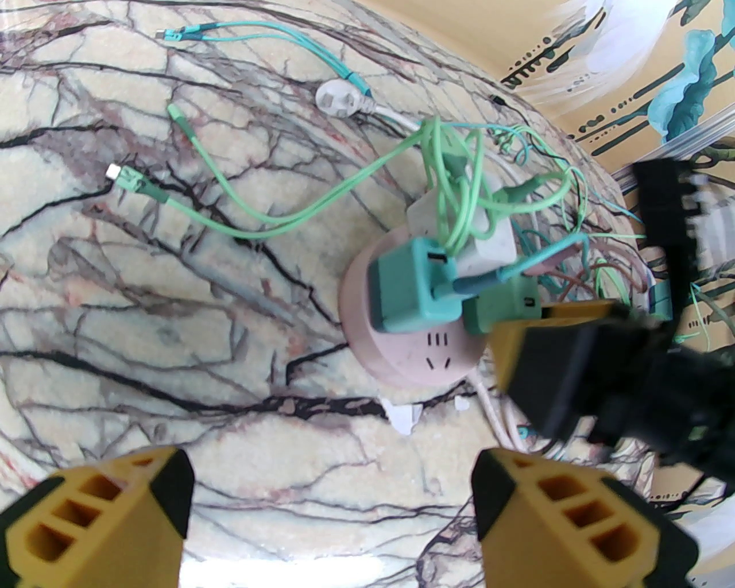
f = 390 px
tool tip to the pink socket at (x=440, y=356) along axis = 110 millimetres
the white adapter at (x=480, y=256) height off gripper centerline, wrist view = 14 millimetres up
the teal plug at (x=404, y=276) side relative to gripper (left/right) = right
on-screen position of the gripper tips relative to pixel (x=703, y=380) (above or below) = below
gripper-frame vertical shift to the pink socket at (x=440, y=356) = 54 millimetres down
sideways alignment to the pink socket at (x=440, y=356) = 71 millimetres right
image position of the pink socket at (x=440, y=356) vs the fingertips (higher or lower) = higher
